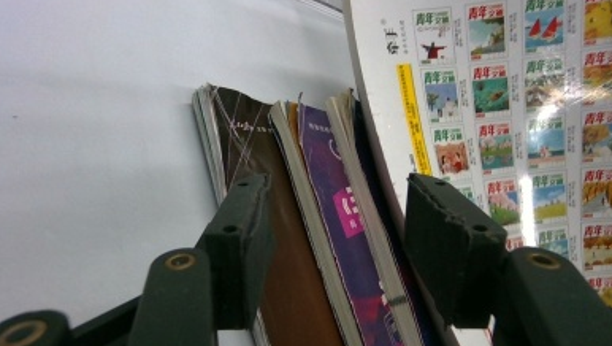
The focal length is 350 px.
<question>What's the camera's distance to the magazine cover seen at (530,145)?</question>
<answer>The camera is 23.0 cm from the magazine cover seen at (530,145).</answer>
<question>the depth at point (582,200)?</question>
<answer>That's 22.4 cm.</answer>
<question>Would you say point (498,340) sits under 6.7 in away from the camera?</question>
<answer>Yes</answer>
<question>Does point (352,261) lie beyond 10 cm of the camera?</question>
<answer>Yes</answer>
